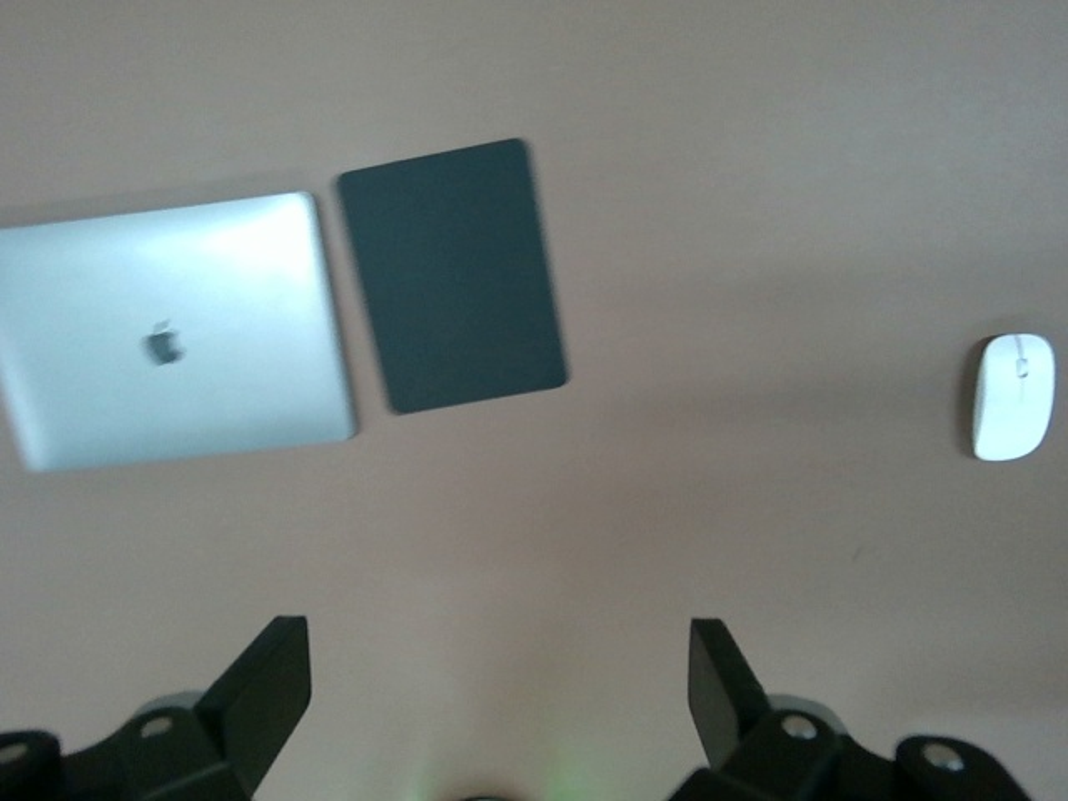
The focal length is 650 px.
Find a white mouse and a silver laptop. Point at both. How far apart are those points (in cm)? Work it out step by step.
White mouse: at (1018, 371), depth: about 53.9 cm
Silver laptop: at (172, 332), depth: about 55.2 cm
Offset in the image plane: about 71.9 cm
Depth offset = 55.2 - 53.9 = 1.3 cm
Straight-line distance = sqrt(offset in the image plane^2 + depth offset^2) = sqrt(71.9^2 + 1.3^2) = 71.9 cm
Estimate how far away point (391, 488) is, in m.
0.592
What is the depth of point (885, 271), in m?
0.540
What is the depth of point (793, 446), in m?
0.579
